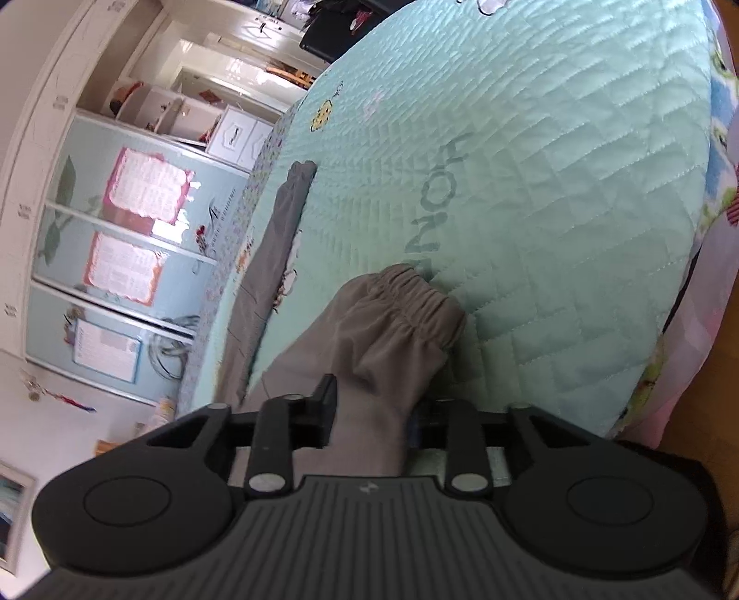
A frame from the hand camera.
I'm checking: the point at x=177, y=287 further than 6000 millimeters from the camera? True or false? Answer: false
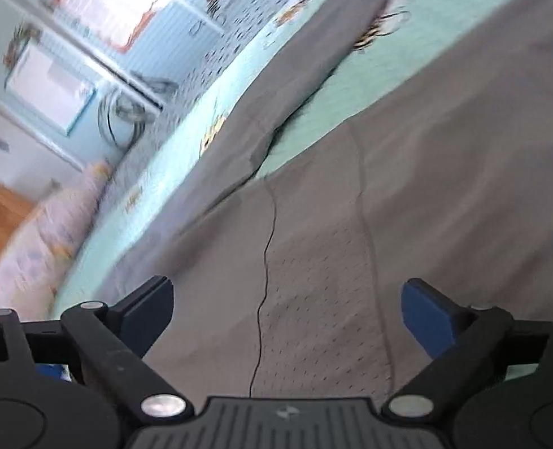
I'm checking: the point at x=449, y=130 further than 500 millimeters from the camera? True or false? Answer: false
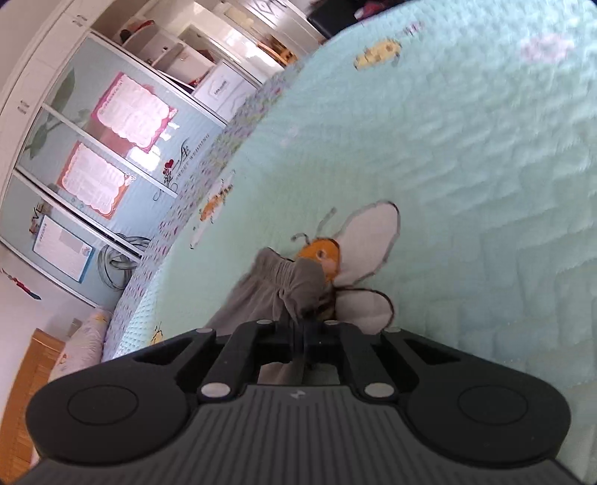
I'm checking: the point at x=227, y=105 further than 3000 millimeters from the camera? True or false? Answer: false
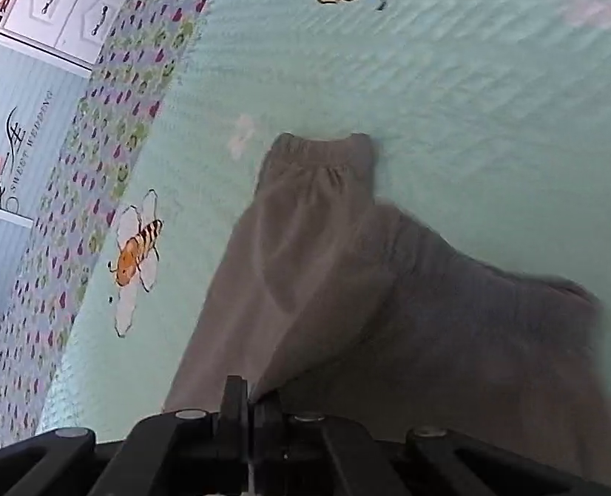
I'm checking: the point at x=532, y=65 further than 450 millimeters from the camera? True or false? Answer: false
